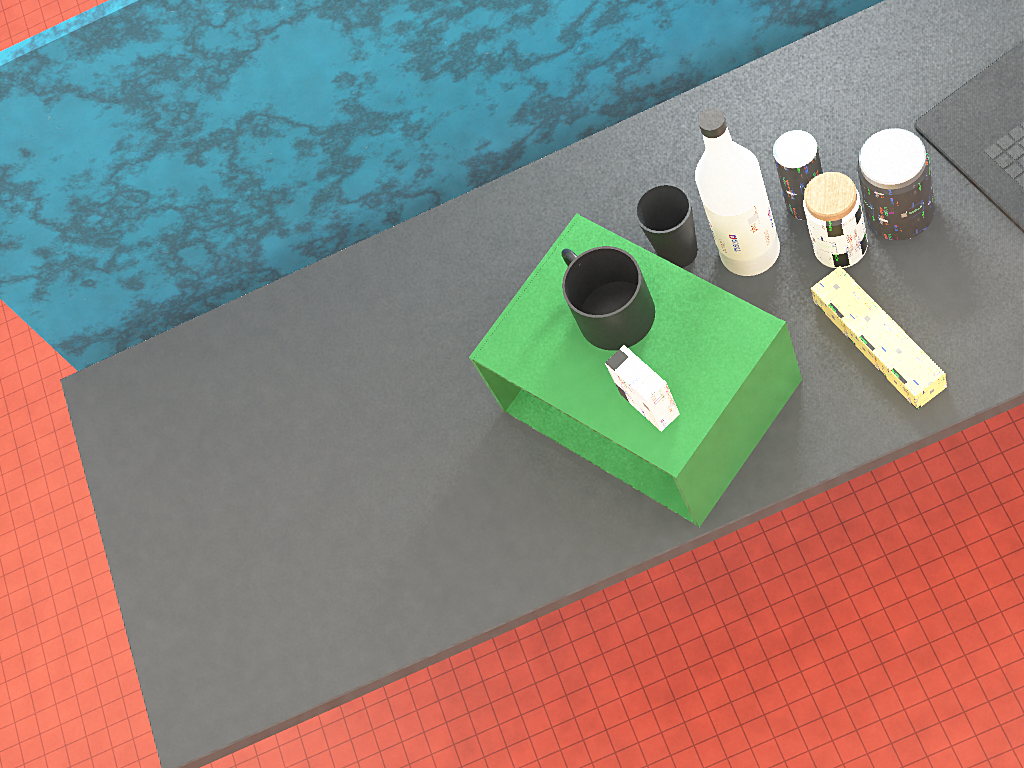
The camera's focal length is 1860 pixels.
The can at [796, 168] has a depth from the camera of 7 ft.
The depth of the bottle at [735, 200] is 7 ft.
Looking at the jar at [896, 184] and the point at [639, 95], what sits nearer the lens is the jar at [896, 184].
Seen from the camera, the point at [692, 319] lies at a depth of 7 ft.
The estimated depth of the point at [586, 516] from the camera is 7 ft.
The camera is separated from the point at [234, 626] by 8 ft.
